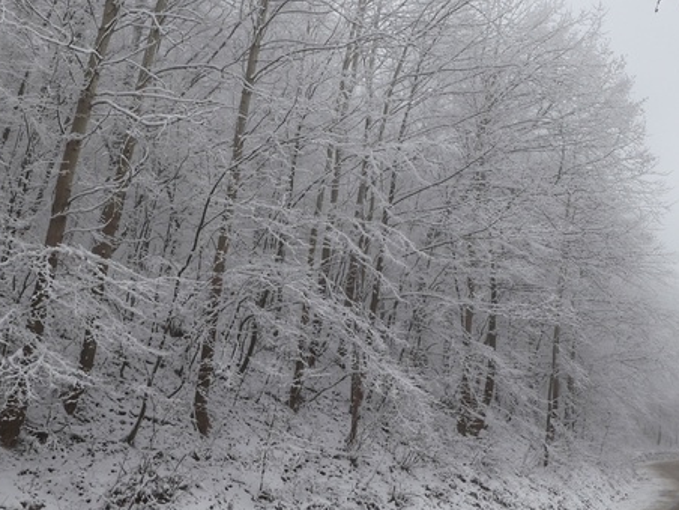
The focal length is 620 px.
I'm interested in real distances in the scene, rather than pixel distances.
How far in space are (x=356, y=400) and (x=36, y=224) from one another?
6129 mm

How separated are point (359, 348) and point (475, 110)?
710 cm

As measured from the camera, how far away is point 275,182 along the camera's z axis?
9991mm

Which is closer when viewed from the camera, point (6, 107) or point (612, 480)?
point (6, 107)

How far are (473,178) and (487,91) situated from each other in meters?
1.96

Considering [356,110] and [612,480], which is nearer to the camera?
[356,110]

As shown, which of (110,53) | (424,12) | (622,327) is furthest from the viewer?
(622,327)

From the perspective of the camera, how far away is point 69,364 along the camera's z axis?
6665mm

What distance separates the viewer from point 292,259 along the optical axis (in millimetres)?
12012

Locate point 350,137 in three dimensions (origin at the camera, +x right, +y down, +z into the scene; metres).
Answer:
(0.22, -2.04, 10.72)

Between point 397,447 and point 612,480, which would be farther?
point 612,480

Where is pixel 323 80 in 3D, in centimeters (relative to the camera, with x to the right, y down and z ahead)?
(-26, -312, 1109)

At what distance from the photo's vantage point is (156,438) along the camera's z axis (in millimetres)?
9161

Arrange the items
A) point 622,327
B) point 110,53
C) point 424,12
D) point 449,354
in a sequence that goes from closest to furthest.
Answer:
point 110,53, point 424,12, point 449,354, point 622,327

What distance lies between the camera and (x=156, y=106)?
8861 mm

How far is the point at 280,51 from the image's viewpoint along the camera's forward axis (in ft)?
38.5

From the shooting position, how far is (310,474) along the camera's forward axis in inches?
406

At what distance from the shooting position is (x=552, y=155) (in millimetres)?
15733

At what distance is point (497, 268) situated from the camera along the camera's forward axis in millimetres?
14300

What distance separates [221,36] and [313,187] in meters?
3.63

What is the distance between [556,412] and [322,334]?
1053 centimetres

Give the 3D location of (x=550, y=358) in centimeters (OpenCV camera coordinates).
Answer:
(689, 339, 1952)

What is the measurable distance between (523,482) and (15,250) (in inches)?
485
